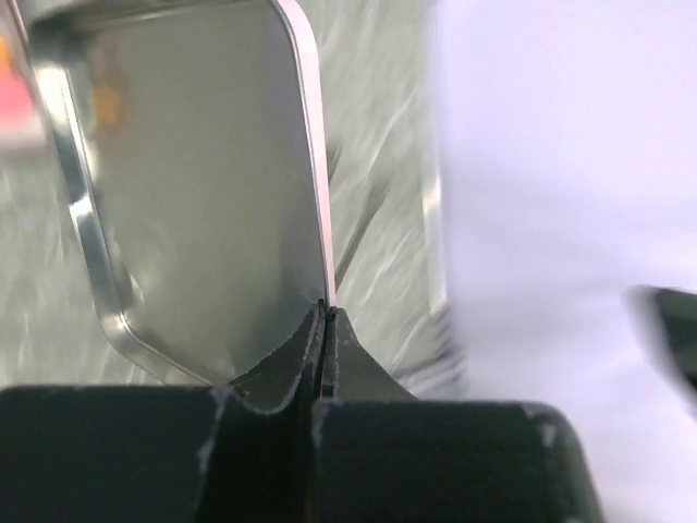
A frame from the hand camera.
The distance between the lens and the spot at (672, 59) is 56.8 cm.
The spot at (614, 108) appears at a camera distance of 62.3 cm.
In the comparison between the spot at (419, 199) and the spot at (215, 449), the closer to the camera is the spot at (215, 449).
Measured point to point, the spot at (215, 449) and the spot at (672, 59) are 75.7 cm apart.
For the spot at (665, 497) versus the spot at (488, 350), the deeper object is the spot at (488, 350).
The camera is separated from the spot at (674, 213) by 58.3 cm.
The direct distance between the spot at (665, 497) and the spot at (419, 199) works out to 60.0 cm.
